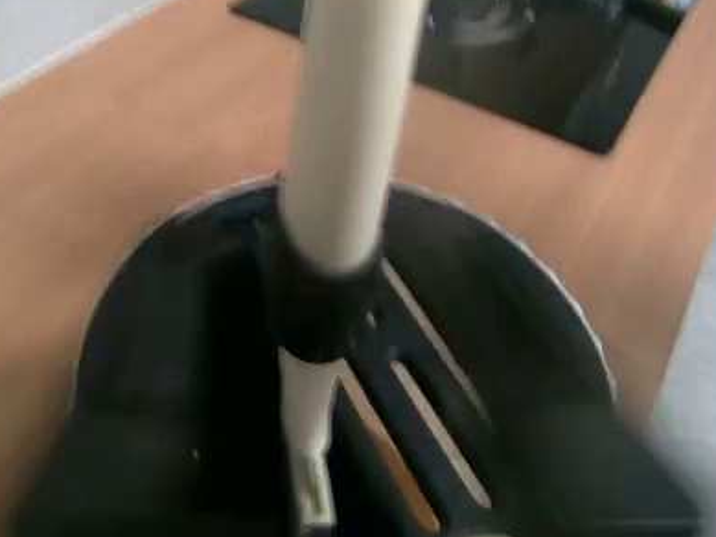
Please tell me the depth of pixel x=669, y=252 as seen from the camera. I need it in cm.
43.5cm.
Range to pixel x=643, y=273? I need it in cm.
42.2cm.
Compute the depth of pixel x=472, y=184 in camera coordinates. I need it in cm.
44.8cm.
